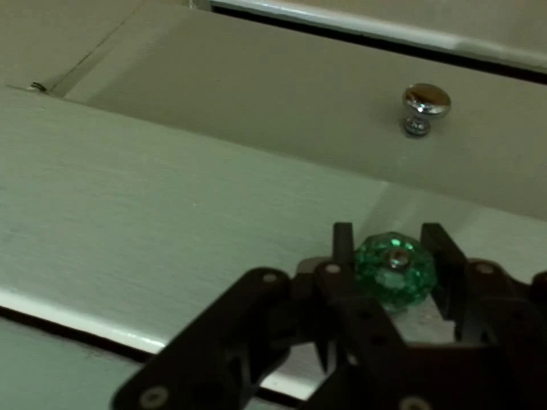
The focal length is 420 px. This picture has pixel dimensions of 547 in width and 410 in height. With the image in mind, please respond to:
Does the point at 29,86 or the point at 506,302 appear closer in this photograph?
the point at 506,302

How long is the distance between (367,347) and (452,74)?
28.5 centimetres

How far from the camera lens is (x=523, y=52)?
31.4cm

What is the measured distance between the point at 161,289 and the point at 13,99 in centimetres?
18.5

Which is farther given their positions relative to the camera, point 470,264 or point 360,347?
point 470,264

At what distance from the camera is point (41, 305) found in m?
0.202

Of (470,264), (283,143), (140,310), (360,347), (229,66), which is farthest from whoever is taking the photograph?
(229,66)

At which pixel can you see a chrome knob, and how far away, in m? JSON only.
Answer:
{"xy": [425, 105], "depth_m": 0.248}

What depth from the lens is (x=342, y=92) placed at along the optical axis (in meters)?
0.293

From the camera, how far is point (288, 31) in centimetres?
34.2

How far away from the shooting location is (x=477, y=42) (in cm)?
32.0

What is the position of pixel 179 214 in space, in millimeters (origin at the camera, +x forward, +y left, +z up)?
(232, 51, -5)

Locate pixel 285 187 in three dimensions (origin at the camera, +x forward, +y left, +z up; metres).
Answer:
(0.242, -0.007, 0.010)

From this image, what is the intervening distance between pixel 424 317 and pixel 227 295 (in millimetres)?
116

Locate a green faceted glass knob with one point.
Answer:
(397, 279)

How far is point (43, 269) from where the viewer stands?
0.697 ft

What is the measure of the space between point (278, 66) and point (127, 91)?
10.7 centimetres

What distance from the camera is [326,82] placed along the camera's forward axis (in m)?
0.300

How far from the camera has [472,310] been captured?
0.107 meters
